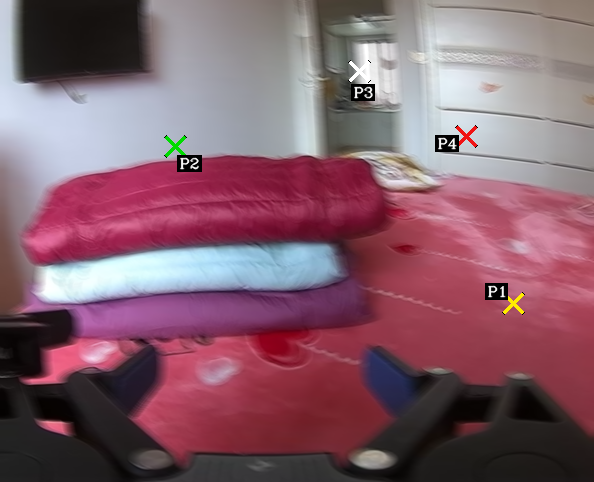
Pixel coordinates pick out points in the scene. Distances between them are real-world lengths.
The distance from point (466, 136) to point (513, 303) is two hundred fourteen centimetres.
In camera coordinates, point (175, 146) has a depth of one hundred ninety-seven centimetres.
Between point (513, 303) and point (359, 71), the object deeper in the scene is point (359, 71).
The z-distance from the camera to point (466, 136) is two hundred thirty-three centimetres.
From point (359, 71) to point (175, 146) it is two hundred six centimetres.
